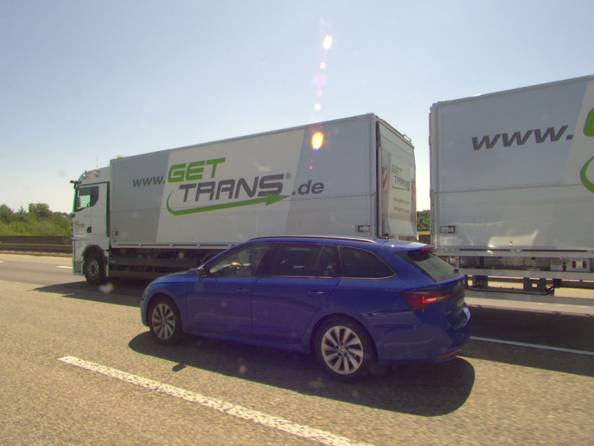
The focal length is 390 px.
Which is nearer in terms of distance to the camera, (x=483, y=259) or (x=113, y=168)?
(x=483, y=259)

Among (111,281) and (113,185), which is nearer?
(113,185)

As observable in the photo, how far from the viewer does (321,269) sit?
4.16 m

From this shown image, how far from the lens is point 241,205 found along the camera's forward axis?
8822 millimetres

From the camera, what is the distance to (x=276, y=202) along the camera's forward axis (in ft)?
27.4

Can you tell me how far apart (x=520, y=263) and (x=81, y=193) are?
40.6 ft

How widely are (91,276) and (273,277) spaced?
31.8 feet

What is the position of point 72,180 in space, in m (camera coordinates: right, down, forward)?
(-7.06, -1.27, 12.20)

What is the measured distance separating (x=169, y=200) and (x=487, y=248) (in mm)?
7585

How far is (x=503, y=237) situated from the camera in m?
6.17

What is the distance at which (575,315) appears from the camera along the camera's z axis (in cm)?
723

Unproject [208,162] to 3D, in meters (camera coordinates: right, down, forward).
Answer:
(-2.14, -1.39, 9.36)

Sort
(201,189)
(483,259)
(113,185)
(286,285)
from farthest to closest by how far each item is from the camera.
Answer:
(113,185), (201,189), (483,259), (286,285)

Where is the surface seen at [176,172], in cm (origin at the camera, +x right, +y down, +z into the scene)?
(-310, -124, 999)

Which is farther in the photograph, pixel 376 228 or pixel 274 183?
pixel 274 183

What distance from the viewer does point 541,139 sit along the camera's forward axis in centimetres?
576

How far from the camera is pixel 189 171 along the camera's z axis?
968cm

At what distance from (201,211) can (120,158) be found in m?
4.28

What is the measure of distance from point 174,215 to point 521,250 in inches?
310

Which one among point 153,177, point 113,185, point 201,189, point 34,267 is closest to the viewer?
point 201,189

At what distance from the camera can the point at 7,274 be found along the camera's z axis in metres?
15.0

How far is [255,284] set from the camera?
4.50 m

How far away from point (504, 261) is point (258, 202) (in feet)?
17.0
